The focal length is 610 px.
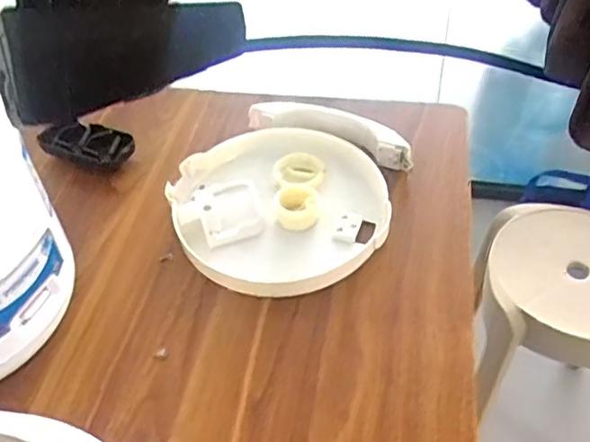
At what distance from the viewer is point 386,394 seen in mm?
473

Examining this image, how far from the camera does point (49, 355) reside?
1.663 feet

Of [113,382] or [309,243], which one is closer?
[113,382]

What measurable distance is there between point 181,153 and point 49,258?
0.254 m

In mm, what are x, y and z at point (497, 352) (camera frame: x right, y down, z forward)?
(306, 199, 923)

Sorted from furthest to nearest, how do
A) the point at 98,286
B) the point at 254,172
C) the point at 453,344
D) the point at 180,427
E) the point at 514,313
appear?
the point at 514,313 → the point at 254,172 → the point at 98,286 → the point at 453,344 → the point at 180,427

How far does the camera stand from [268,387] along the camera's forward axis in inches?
18.78

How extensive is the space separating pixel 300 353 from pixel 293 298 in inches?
2.37

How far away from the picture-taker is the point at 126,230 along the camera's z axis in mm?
616

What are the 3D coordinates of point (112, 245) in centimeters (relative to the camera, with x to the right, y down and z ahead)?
(-17.9, 2.4, 60.1)

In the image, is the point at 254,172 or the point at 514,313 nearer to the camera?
the point at 254,172

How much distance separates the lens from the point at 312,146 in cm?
66.3

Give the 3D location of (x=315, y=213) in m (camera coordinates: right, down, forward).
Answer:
(0.020, -0.007, 0.591)

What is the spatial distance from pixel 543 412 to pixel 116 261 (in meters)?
0.884

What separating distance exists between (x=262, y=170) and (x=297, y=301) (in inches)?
7.50

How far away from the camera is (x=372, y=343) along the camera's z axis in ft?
1.653

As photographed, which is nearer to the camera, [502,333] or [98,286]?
[98,286]

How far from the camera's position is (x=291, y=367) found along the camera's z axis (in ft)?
1.589

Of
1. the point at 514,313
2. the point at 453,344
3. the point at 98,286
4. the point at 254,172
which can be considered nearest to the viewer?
the point at 453,344

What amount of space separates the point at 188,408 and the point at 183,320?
0.284 ft

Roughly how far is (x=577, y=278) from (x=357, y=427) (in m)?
0.597

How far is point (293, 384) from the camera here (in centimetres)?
47.6

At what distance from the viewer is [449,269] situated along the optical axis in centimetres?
57.8
